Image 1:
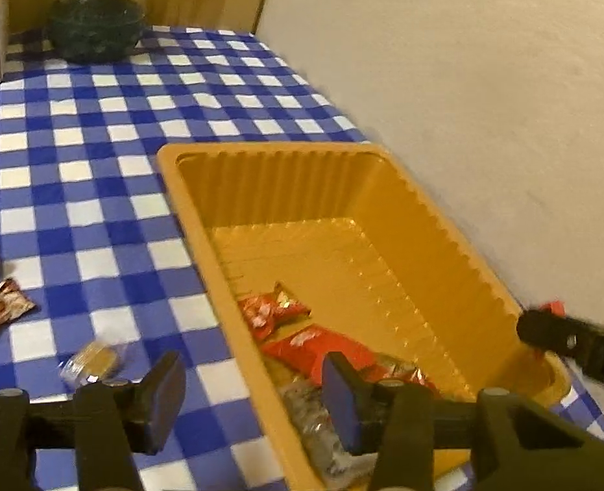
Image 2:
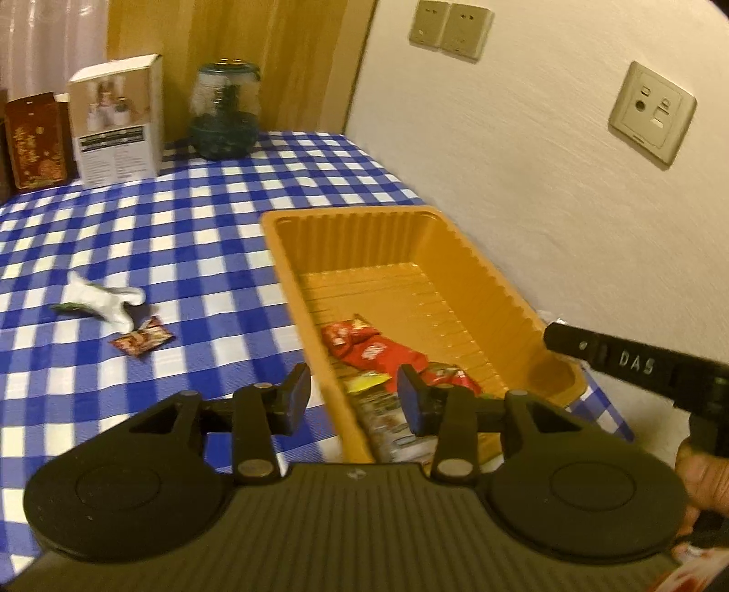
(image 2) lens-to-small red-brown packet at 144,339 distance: 24.4 centimeters.
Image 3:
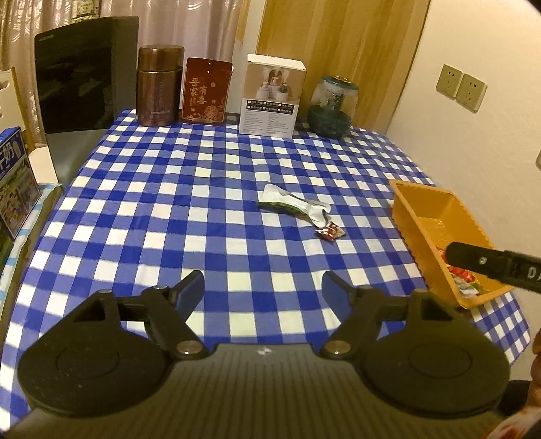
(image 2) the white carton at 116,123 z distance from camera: 35.7 centimeters.
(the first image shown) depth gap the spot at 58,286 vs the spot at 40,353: 3.9 centimeters.
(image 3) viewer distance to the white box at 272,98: 53.5 centimeters.
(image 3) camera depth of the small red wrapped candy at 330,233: 36.5 centimeters.
